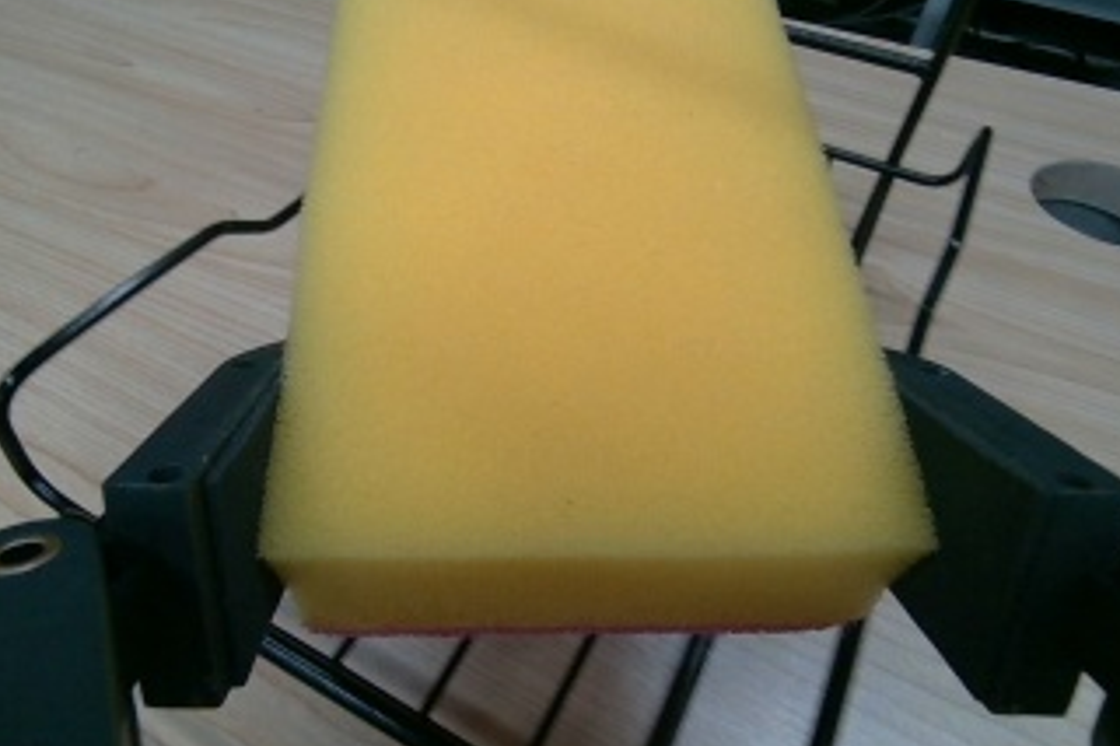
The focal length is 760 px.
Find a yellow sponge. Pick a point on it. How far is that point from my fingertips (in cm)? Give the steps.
Where the fingertips would meet: pixel (569, 422), depth ≈ 11.2 cm
Yellow sponge: pixel (589, 443), depth ≈ 7.4 cm
Forward = object depth − fingertip depth = 7.4 − 11.2 = -3.8 cm
Right of the fingertips ≈ -0.1 cm
Down from the fingertips ≈ -0.1 cm
Distance = √(forward² + right² + down²) = √((-3.8)² + (-0.1)² + (-0.1)²) = 3.8 cm
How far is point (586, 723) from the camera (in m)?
0.15
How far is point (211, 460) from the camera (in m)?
0.07
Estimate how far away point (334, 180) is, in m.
0.09
